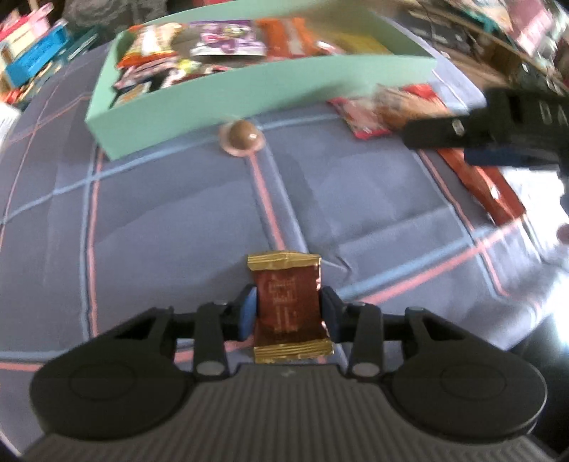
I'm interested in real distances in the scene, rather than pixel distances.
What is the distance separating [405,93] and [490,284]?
0.20 metres

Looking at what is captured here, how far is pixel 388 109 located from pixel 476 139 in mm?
132

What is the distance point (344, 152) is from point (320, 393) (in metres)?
0.21

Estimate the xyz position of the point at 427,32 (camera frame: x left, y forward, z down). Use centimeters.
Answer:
(-55.6, 71.7, -77.4)

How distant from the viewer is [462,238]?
0.628ft

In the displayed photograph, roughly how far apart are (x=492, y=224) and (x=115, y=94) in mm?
437

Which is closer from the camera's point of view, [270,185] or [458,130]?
[458,130]

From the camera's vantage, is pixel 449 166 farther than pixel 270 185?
Yes

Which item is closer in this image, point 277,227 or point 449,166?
point 277,227

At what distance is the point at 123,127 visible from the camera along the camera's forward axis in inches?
7.46

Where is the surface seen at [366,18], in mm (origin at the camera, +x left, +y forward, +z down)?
(-125, 306, -331)

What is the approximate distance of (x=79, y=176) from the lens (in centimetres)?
20.6

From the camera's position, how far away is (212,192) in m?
0.20

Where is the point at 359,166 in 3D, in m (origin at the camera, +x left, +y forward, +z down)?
(-0.063, 0.221, -0.054)

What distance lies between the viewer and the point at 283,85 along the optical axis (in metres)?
0.22

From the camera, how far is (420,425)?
0.124 ft

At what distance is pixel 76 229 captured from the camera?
0.598ft

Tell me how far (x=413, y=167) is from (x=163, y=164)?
0.23 metres

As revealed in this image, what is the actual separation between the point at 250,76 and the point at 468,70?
108.7 cm

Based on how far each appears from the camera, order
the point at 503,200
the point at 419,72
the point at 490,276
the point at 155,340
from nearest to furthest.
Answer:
1. the point at 155,340
2. the point at 490,276
3. the point at 503,200
4. the point at 419,72

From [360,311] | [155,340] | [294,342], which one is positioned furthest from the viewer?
[294,342]

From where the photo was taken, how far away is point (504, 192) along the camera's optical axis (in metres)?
0.20

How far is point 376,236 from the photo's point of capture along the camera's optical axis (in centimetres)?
19.1
